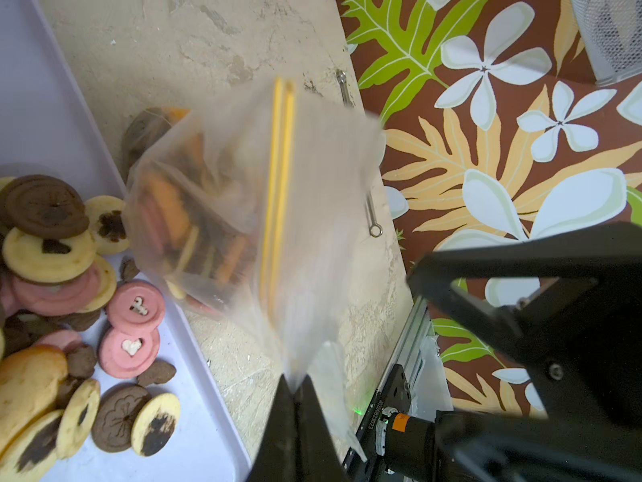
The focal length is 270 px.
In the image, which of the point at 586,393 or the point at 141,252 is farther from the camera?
the point at 141,252

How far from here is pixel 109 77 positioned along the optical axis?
157 millimetres

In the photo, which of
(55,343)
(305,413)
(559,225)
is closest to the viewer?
(305,413)

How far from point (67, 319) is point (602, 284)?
0.722 feet

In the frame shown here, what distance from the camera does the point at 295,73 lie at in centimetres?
32.5

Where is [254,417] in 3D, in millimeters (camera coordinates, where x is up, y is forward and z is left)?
(-136, 218, 56)

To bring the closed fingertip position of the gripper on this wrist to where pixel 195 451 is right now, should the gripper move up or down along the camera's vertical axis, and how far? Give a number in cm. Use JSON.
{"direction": "down", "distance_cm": 8.2}

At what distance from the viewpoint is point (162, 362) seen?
6.23 inches

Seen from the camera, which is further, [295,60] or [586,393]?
[295,60]

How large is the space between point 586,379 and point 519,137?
0.436 meters

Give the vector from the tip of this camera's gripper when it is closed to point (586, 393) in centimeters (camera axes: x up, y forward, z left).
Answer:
(-0.4, 1.7, -10.9)

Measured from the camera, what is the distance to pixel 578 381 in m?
0.116

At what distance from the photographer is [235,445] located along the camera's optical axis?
0.627 ft

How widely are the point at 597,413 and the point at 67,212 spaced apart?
0.225m

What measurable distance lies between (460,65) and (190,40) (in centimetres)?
42.3

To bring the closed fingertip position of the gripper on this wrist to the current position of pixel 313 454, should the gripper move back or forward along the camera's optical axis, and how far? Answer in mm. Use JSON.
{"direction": "back", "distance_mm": 32}

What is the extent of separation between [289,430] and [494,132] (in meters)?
0.526

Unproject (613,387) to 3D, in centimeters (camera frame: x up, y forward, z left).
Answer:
(-5.0, 11.1, -10.7)

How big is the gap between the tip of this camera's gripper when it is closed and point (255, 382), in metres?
0.149

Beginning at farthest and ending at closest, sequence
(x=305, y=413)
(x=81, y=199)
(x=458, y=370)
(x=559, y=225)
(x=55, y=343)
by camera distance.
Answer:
(x=458, y=370), (x=559, y=225), (x=81, y=199), (x=55, y=343), (x=305, y=413)

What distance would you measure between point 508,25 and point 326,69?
267 millimetres

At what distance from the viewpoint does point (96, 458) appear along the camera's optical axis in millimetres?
130

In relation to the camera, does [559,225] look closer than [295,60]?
No

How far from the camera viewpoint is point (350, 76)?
1.488 ft

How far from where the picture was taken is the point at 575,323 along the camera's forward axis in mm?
115

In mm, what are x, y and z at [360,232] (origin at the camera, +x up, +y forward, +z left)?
(12, 414, -57)

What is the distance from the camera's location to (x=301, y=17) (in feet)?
1.153
